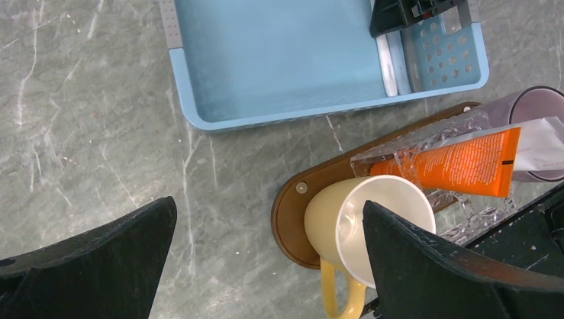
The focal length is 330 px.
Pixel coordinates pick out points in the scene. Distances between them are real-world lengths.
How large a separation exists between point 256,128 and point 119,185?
0.470 ft

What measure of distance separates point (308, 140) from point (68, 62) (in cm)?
24.3

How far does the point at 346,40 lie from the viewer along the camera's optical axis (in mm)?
380

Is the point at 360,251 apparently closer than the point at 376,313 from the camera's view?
Yes

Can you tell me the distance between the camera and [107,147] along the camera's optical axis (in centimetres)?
30.6

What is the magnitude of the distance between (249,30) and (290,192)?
0.177 metres

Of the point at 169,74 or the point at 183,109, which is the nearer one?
the point at 183,109

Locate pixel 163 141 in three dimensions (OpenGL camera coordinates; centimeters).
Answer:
(-11.5, 1.7, -32.0)

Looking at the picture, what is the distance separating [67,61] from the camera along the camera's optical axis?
304mm

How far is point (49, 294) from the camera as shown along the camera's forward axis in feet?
0.225

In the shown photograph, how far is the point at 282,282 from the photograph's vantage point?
0.338m

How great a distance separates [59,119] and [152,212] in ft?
0.784

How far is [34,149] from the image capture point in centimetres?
29.1

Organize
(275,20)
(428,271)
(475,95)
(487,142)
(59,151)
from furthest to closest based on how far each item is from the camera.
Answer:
(475,95)
(275,20)
(59,151)
(487,142)
(428,271)

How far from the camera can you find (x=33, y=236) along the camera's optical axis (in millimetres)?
284

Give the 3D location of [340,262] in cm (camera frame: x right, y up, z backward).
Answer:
(4.1, -7.1, -22.5)

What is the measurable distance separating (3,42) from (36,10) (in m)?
0.041

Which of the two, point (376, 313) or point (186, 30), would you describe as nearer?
point (186, 30)

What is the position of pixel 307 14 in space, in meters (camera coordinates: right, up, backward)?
(0.029, 0.161, -0.370)

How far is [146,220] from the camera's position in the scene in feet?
0.384

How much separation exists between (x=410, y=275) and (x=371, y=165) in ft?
0.737

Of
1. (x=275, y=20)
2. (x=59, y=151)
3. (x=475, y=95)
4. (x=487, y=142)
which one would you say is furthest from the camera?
(x=475, y=95)

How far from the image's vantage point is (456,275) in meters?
0.070
